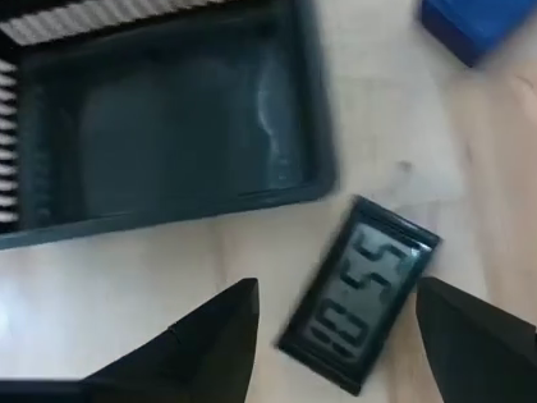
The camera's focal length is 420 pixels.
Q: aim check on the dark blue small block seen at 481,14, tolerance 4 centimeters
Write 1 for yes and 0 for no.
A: 0
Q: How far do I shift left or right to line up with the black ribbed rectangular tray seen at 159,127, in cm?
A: Left: 7.2 centimeters
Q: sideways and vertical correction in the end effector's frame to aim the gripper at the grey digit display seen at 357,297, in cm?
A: Right: 0.9 centimeters, down: 2.0 centimeters
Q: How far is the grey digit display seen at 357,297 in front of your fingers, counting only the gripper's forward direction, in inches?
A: 1.2 inches
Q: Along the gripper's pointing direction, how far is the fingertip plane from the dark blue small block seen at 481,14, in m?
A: 0.067 meters
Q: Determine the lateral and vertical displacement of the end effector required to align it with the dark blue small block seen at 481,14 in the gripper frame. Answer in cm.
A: Right: 5.4 centimeters, up: 7.4 centimeters
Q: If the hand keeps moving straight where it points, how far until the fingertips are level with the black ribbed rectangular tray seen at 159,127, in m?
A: 0.083 meters
